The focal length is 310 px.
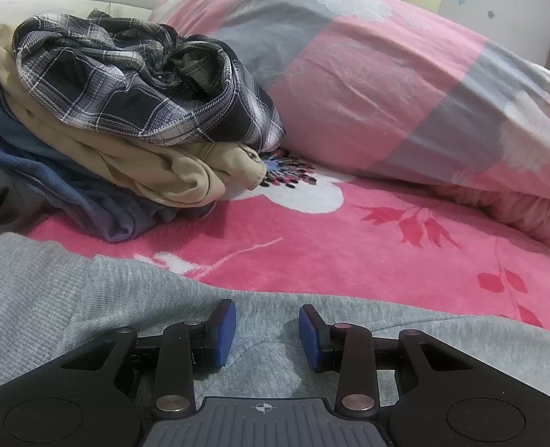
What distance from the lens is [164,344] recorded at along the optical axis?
83 millimetres

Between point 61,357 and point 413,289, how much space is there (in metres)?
0.250

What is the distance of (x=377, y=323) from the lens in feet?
0.475

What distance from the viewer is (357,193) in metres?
0.389

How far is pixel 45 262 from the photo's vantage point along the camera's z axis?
0.306ft

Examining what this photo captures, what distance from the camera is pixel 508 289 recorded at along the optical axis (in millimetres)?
294

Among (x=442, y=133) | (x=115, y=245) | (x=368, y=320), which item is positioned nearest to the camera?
(x=368, y=320)

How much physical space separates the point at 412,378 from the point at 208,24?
0.483 meters

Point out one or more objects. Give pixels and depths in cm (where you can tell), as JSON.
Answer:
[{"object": "dark plaid shirt", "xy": [138, 84], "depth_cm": 17.1}, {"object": "beige garment", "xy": [164, 164], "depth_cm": 17.5}, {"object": "grey ribbed garment", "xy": [34, 298]}]

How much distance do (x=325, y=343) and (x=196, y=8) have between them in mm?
521

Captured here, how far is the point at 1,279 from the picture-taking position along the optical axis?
0.082 metres

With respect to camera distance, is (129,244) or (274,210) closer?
(129,244)

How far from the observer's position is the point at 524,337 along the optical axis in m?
0.172

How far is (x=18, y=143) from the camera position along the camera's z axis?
0.508 ft

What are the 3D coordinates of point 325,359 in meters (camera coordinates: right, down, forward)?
(0.017, 0.045, 0.097)

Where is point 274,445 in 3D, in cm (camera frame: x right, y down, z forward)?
(0.0, 4.2, 4.9)

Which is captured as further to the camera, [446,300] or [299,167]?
[299,167]

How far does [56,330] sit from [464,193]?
0.578 meters
